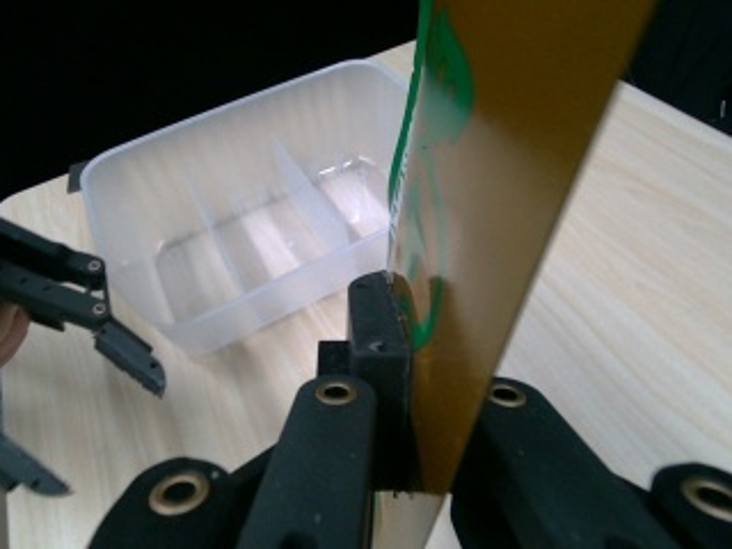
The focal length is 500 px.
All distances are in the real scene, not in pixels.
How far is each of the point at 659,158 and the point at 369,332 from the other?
1.429ft

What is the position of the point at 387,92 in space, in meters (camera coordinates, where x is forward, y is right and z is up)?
(0.396, 0.017, 0.144)

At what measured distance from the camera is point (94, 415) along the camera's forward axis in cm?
31.8

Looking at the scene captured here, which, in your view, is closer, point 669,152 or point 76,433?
point 76,433

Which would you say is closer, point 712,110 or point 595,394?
point 595,394

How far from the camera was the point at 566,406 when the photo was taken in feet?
0.98

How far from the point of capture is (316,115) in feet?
1.34

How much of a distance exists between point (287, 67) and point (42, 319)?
2.895 ft

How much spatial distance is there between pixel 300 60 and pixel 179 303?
0.78 m

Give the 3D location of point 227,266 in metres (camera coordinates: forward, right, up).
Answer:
(0.391, -0.110, 0.006)

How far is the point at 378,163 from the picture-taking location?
447 mm

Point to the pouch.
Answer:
(497, 172)

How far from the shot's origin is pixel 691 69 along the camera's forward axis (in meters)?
1.21

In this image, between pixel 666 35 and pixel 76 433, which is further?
pixel 666 35

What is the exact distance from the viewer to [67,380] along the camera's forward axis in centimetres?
33.6

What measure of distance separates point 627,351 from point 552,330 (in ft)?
0.15

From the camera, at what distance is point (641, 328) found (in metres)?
0.33

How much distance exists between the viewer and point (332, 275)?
1.113ft
